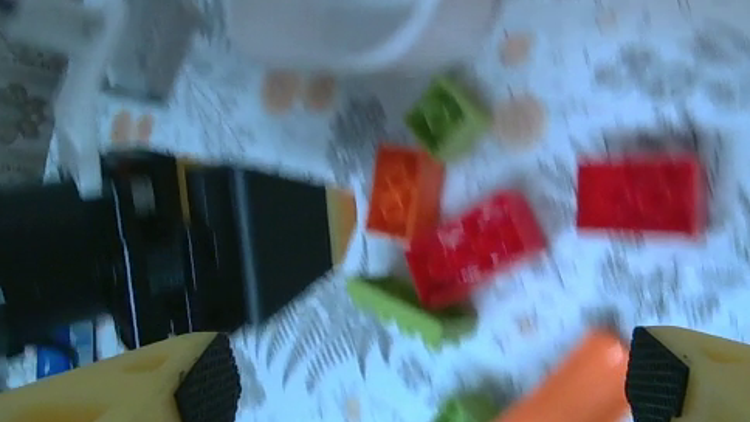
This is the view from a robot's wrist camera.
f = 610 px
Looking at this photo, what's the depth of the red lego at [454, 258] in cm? 28.6 cm
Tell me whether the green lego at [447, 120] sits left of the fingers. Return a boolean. False
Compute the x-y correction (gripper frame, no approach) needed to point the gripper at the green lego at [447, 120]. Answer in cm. 1.1 cm right, 5.4 cm down
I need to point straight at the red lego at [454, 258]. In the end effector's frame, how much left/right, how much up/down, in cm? 1.4 cm right, 10.6 cm down
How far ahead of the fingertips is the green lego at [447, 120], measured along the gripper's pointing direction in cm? 20.7 cm
